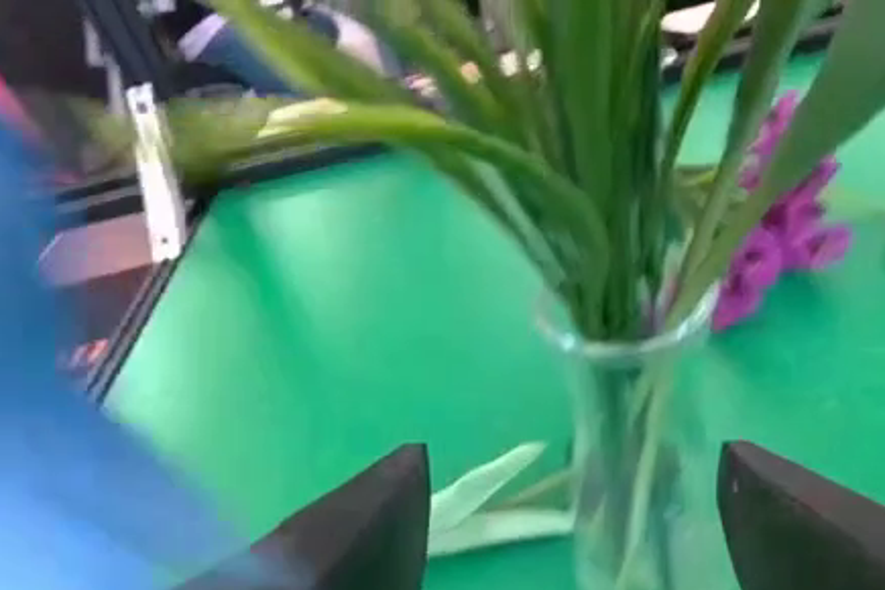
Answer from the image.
Q1. With respect to the gripper, is the vase at (x=623, y=489) located on the left or on the right?
A1. Right.

Q2. the depth at the vase at (x=623, y=489)?
A2. 7.5 in.

